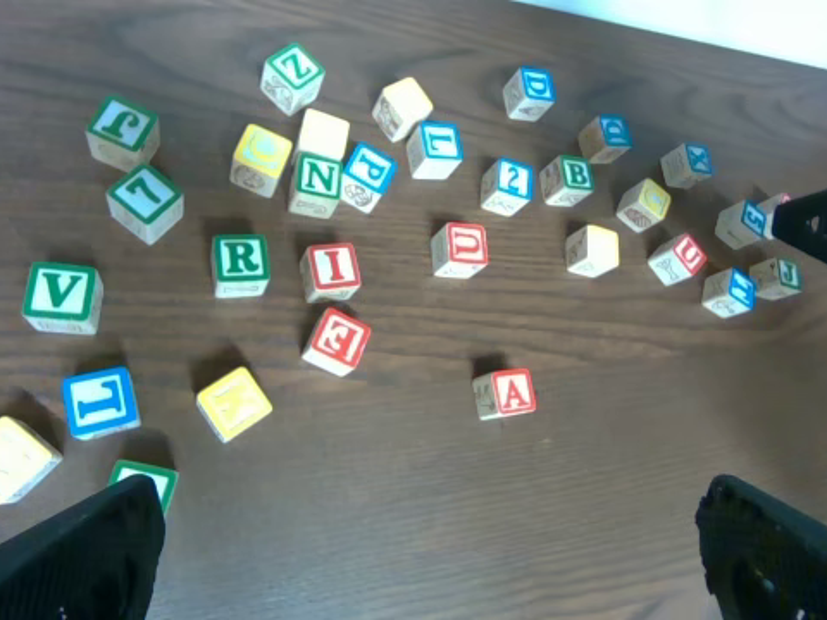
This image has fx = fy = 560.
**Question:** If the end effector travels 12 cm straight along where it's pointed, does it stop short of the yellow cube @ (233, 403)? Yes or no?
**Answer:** Yes

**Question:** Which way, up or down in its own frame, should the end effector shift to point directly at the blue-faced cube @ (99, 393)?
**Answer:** Down

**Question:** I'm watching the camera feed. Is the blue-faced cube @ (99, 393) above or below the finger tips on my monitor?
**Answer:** Above

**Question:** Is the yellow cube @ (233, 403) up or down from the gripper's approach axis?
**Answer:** Down

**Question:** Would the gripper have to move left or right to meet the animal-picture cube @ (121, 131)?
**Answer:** Left

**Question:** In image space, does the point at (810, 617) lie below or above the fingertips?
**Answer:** Below

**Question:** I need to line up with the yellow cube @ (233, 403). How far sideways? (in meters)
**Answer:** 0.106 m left

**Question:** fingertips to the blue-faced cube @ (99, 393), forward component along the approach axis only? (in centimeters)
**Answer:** 16.5 cm

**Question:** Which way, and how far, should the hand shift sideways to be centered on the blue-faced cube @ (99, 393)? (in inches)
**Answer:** 6.5 in left

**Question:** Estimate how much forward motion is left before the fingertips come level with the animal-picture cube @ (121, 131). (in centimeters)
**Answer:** 26.6 cm

